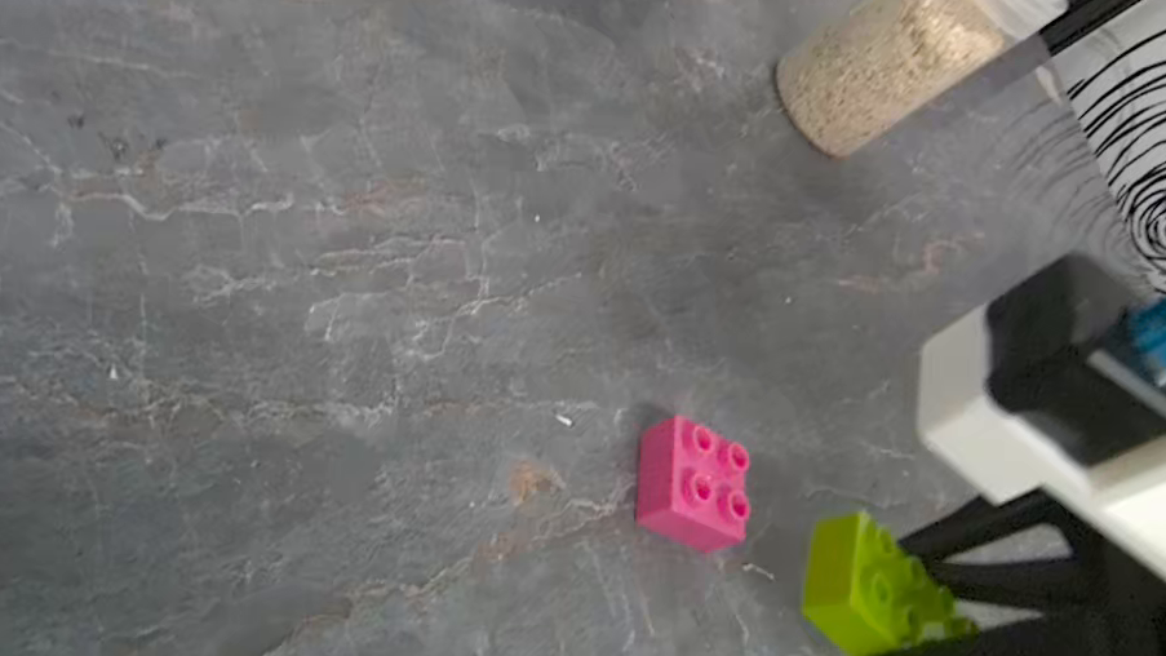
> How much jaw opening does the pink brick at pixel (692, 471) require in cm?
about 3.7 cm
> Work out how far the pink brick at pixel (692, 471) is from the camera's viewpoint. Answer in cm.
about 28.1 cm
